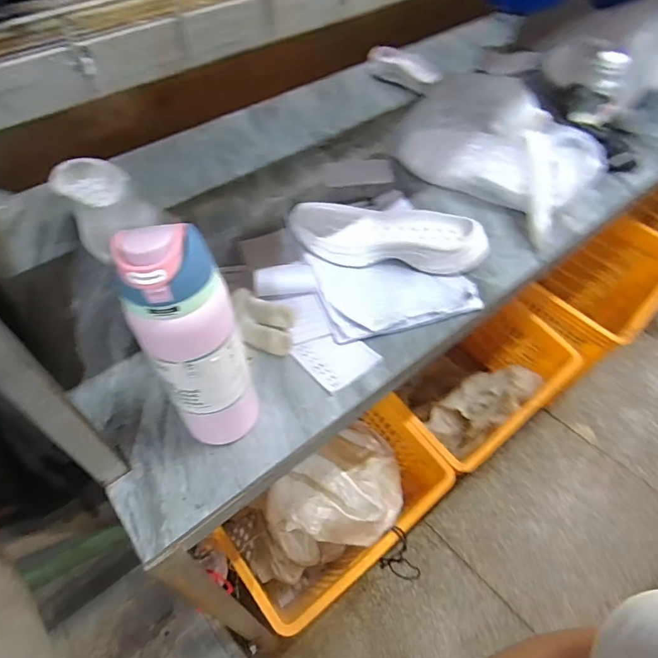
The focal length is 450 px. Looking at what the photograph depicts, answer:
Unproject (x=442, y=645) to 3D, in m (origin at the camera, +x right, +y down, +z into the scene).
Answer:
(0.300, 0.839, 1.138)

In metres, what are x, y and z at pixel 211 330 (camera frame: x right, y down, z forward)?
(-0.103, 0.002, 0.386)

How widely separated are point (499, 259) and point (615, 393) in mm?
1247

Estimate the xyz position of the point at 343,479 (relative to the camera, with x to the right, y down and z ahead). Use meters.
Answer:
(0.028, 0.303, 0.879)

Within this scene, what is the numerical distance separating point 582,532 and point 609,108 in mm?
1160

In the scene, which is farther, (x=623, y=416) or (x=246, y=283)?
(x=623, y=416)

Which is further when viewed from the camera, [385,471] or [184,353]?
[385,471]

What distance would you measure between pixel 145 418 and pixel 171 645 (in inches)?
24.16

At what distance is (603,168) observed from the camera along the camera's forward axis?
0.785 metres

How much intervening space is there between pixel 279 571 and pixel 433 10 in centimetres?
164.0

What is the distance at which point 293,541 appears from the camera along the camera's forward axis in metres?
0.984

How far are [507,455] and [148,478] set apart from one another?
129.8cm

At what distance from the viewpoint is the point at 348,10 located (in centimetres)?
35.9

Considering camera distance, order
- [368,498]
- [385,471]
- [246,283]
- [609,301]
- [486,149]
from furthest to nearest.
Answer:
1. [609,301]
2. [385,471]
3. [368,498]
4. [486,149]
5. [246,283]

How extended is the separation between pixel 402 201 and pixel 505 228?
178 millimetres

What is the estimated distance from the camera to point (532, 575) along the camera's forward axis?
1250 mm

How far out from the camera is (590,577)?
124.1 centimetres

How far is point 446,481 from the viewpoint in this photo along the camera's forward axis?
942mm

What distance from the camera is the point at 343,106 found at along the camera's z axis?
1111mm

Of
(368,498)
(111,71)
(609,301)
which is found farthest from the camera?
(609,301)

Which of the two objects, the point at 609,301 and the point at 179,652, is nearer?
the point at 179,652

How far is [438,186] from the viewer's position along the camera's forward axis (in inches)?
32.30

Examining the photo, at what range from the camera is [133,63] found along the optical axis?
11.00 inches
